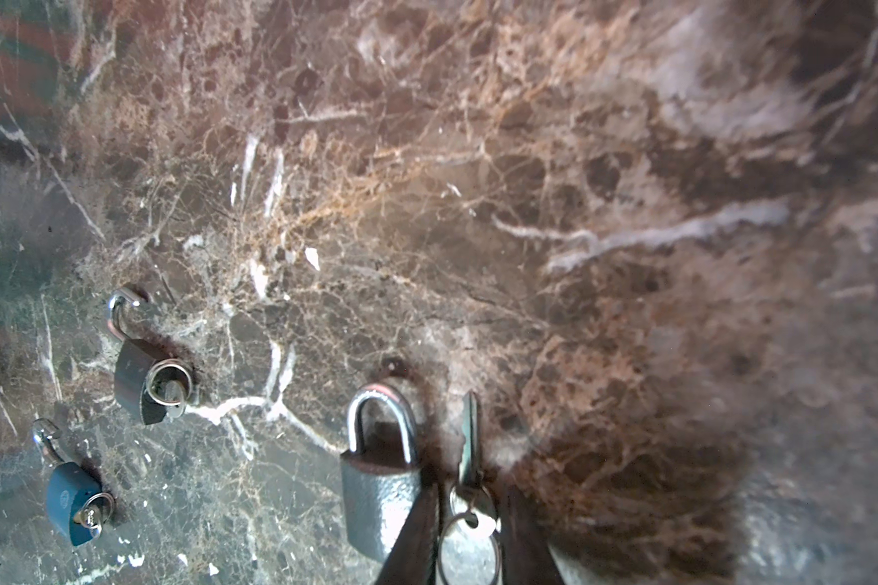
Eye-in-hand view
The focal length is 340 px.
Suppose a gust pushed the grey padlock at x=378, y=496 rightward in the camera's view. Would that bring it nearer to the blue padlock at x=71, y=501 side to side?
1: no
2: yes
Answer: 1
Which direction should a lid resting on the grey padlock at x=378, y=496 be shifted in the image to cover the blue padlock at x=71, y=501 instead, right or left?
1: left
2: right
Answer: 1
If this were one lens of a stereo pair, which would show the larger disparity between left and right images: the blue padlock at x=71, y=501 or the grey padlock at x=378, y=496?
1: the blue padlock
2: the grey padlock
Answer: 2
